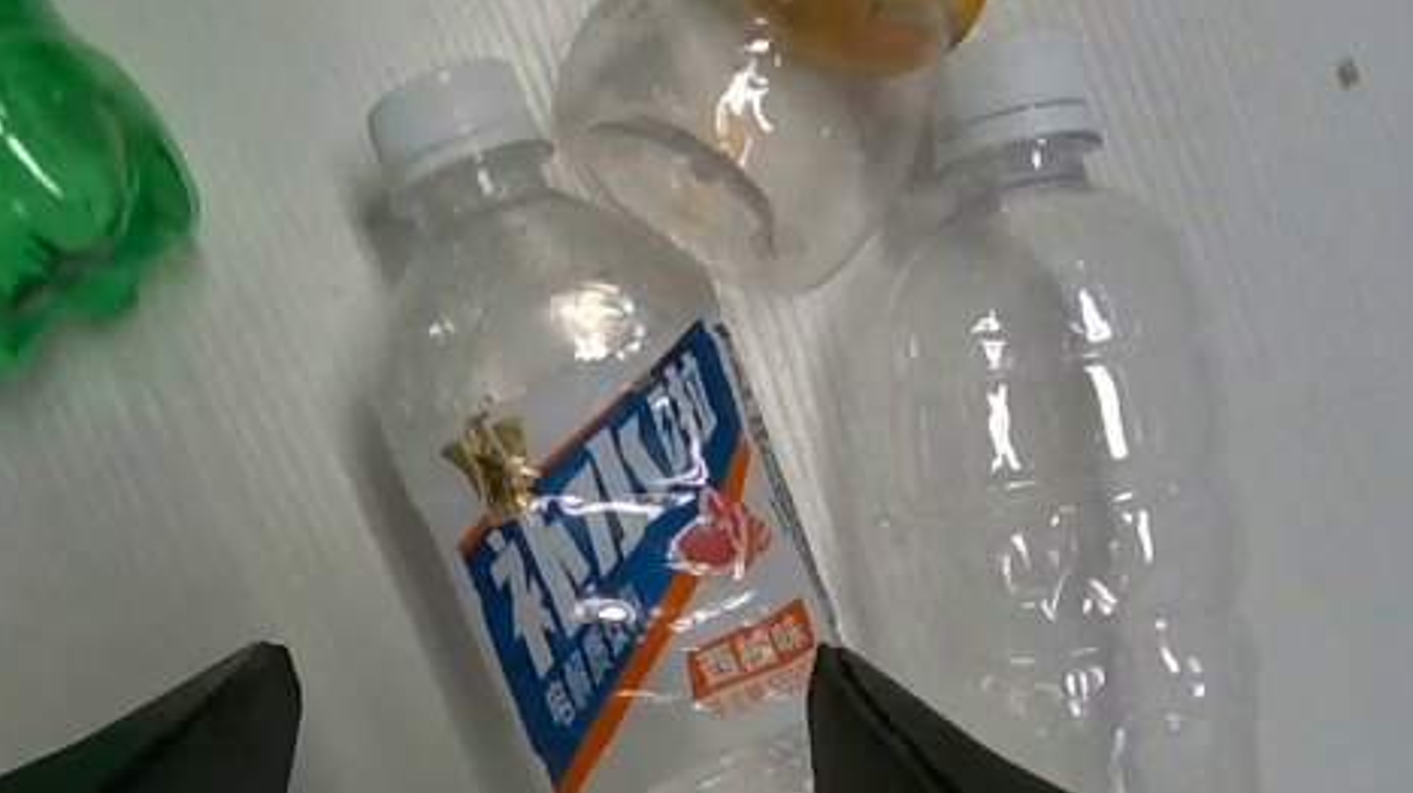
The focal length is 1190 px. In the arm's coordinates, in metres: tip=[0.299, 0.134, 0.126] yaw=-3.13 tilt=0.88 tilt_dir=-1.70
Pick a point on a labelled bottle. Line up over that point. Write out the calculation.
Labelled bottle: pixel (570, 419)
Spot straight below the gripper: (512, 636)
Gap right in the picture ≈ 0.008 m
Gap up in the picture ≈ 0.036 m
Picture right, in the arm's axes = (cos(yaw), sin(yaw)) = (cos(-3.13), sin(-3.13)) = (-1.000, -0.012)
Picture up, in the arm's axes = (-sin(yaw), cos(yaw)) = (0.012, -1.000)
Move = gap right × picture right + gap up × picture up = 0.008 × (-1.000, -0.012) + 0.036 × (0.012, -1.000) = (-0.008, -0.036) m
Goal = tip + move = (0.299, 0.134) + (-0.008, -0.036) = (0.291, 0.098) m
Length of the move = √((-0.008)² + (-0.036)²) = 0.037 m
Lined up before the move (within 0.02 m)? 0.037 ≥ 0.02, so no
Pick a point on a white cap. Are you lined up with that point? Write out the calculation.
White cap: pixel (1018, 86)
Spot straight below the gripper: (512, 636)
Gap right in the picture ≈ 0.098 m
Gap up in the picture ≈ 0.104 m
Picture right, in the arm's axes = (cos(yaw), sin(yaw)) = (cos(-3.13), sin(-3.13)) = (-1.000, -0.012)
Picture up, in the arm's axes = (-sin(yaw), cos(yaw)) = (0.012, -1.000)
Move = gap right × picture right + gap up × picture up = 0.098 × (-1.000, -0.012) + 0.104 × (0.012, -1.000) = (-0.097, -0.105) m
Goal = tip + move = (0.299, 0.134) + (-0.097, -0.105) = (0.202, 0.029) m
Length of the move = √((-0.097)² + (-0.105)²) = 0.143 m
Lined up (within 0.02 m)? 0.143 ≥ 0.02, so no
